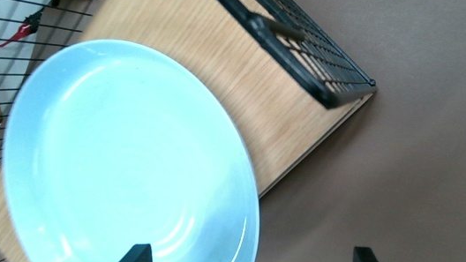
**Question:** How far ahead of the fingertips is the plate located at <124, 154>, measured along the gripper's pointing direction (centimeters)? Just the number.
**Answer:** 6.3

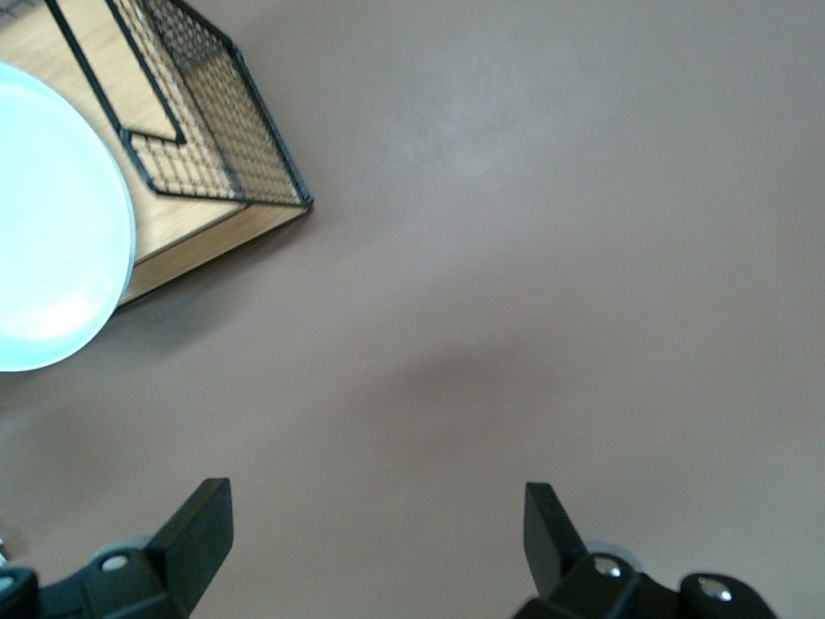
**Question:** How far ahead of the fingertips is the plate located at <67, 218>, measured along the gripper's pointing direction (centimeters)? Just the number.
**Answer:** 16.0

